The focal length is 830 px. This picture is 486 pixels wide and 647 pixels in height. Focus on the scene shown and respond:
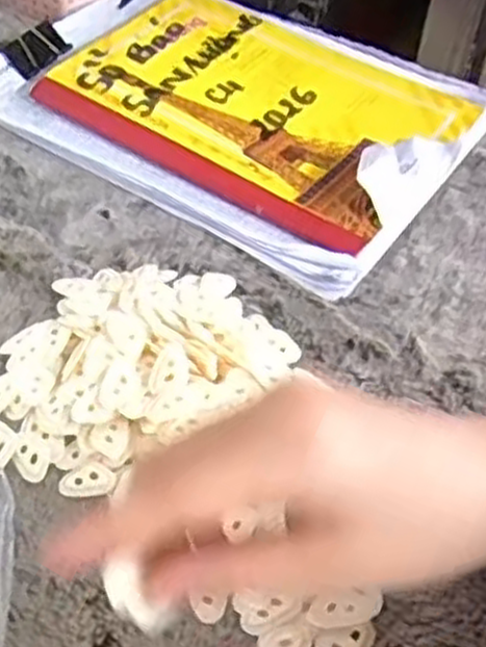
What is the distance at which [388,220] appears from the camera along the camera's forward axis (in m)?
0.474

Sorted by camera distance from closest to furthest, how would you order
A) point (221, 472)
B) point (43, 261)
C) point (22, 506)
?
point (221, 472) → point (22, 506) → point (43, 261)

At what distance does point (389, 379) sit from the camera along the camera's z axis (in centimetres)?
41.9

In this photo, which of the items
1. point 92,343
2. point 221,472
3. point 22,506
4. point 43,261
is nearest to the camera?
point 221,472

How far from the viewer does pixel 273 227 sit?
0.479 m

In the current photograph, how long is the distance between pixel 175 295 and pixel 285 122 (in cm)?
16.8

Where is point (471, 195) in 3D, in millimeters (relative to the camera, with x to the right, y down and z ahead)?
(141, -79, 523)

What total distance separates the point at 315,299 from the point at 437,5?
0.914 meters

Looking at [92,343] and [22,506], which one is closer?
[22,506]

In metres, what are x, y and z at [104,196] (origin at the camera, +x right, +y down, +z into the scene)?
(-0.082, -0.076, 0.493)

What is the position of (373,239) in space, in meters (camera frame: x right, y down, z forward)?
(0.072, -0.047, 0.468)

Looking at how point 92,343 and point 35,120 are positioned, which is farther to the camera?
point 35,120

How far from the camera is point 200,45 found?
587 millimetres

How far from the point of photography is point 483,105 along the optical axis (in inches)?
21.81

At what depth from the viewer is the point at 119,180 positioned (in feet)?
1.651

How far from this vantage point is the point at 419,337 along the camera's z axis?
442 millimetres

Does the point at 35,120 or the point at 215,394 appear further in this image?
the point at 35,120

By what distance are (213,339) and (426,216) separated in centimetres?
17.2

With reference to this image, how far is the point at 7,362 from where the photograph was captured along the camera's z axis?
0.407 meters

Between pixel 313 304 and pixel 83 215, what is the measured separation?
144 mm

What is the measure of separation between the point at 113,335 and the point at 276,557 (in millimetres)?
190

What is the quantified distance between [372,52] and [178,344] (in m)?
0.306

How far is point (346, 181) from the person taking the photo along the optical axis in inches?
19.46
